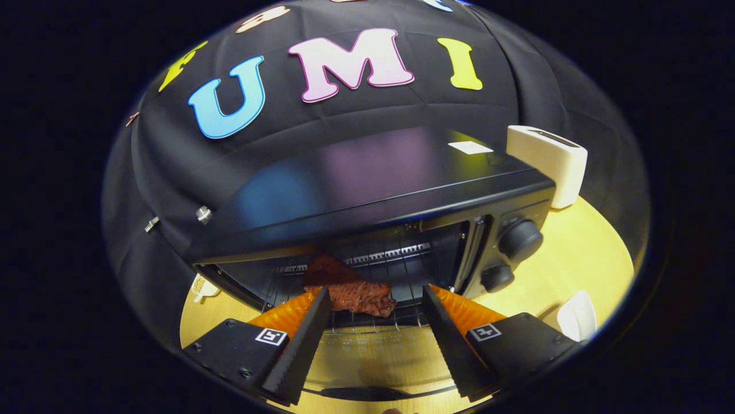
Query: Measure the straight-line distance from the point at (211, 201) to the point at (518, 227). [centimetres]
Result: 87.0 centimetres.
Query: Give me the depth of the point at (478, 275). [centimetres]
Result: 15.0 centimetres.
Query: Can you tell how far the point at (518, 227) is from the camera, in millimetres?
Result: 105 millimetres.
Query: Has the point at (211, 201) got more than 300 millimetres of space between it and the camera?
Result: Yes.
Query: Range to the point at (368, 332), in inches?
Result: 7.5 inches.
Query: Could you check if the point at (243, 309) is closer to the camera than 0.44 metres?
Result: Yes.
